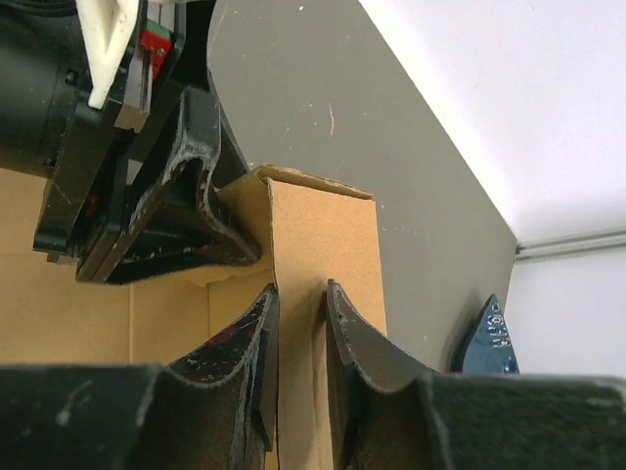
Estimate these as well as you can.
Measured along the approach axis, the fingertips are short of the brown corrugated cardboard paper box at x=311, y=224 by 2 cm.
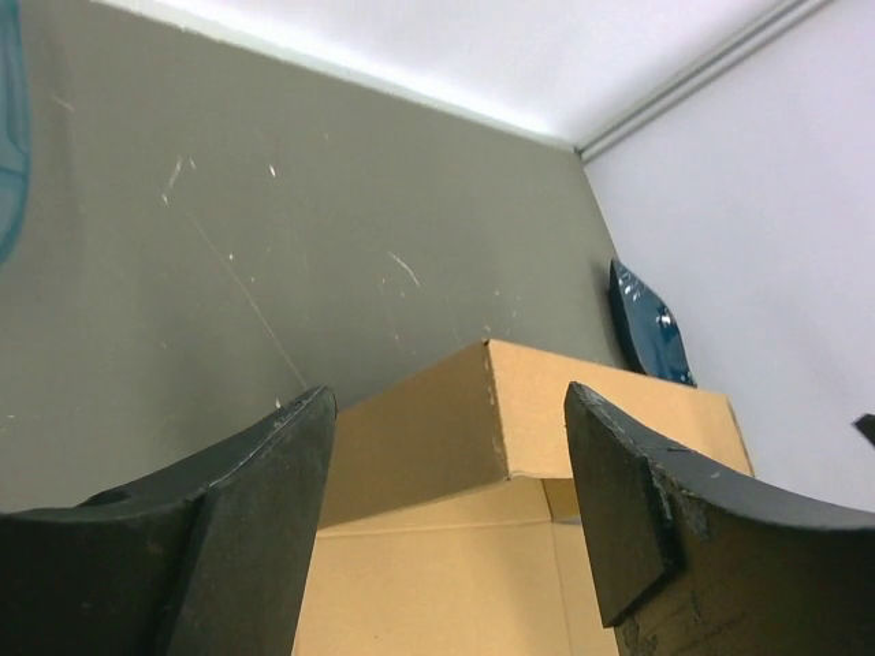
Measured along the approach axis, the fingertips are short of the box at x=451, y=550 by 5 cm.
